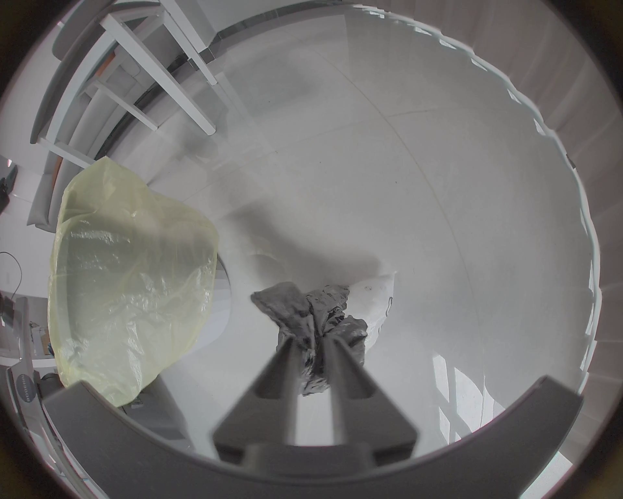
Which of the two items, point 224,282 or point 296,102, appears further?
point 296,102

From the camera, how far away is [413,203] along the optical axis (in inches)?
9.01

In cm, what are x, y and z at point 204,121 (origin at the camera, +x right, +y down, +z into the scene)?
(-26.4, -32.0, 31.0)

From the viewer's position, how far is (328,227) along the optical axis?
0.25 m

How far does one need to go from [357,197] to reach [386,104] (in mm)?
244

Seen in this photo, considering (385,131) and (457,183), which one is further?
(385,131)

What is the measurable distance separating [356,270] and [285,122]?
0.33 metres

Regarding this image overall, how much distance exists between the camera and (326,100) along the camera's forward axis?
0.971 ft

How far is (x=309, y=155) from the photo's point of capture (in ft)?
0.91

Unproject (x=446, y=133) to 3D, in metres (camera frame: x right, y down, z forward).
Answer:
(0.267, -0.230, 0.230)

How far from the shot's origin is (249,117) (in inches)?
13.13

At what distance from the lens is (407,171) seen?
0.24m

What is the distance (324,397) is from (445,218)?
0.34 meters

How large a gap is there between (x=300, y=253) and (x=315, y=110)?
0.31 m

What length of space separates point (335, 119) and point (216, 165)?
27.4 centimetres

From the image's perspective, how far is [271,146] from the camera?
299 mm

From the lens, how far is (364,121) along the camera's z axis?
0.27m

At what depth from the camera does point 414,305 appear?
0.686 feet

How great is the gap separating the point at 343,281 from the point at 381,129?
0.933ft

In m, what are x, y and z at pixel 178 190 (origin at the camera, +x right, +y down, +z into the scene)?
(-0.335, -0.153, 0.343)

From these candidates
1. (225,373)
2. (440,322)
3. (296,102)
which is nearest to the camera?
(440,322)

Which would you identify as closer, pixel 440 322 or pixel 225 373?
pixel 440 322

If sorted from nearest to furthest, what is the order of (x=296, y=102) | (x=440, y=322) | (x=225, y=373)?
(x=440, y=322) → (x=225, y=373) → (x=296, y=102)
